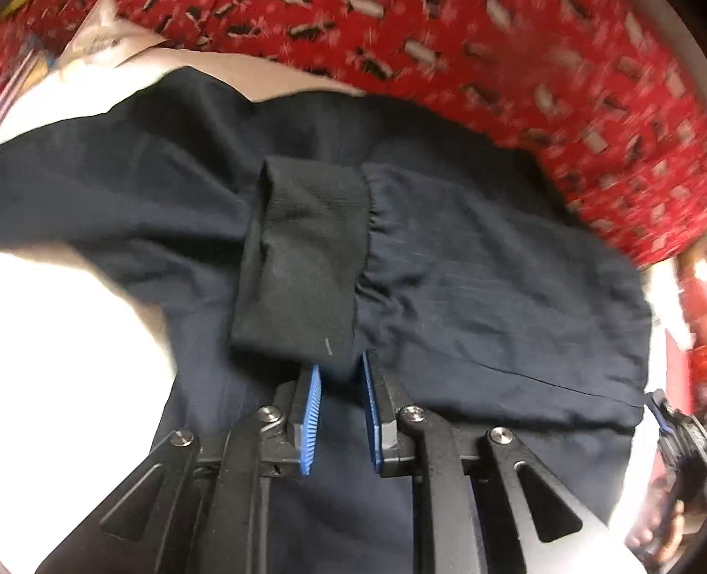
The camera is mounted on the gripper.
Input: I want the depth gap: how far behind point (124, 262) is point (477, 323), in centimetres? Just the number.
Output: 4
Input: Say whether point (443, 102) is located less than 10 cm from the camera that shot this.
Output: no
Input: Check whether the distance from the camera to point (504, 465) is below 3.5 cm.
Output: no
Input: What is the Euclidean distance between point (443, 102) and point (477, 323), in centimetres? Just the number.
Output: 22
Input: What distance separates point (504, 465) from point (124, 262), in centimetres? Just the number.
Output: 18
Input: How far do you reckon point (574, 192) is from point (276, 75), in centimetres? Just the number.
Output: 36
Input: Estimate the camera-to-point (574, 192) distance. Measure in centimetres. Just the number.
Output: 26
